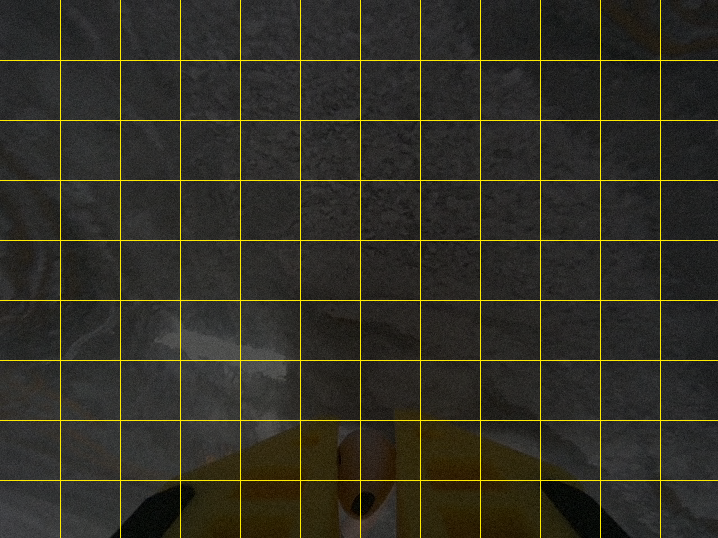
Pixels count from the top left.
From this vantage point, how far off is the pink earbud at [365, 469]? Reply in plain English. That's 3.4 inches.
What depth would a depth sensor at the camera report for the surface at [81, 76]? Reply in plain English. Close to 3.3 inches.
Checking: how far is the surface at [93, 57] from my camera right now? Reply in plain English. It's 3.2 inches away.
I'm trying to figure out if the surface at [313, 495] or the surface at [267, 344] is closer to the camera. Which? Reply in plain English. the surface at [313, 495]
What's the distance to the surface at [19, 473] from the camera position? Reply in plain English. About 4.5 inches.
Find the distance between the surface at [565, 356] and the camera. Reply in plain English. Around 3.6 inches.
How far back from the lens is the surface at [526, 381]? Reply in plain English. Depth: 3.7 inches.
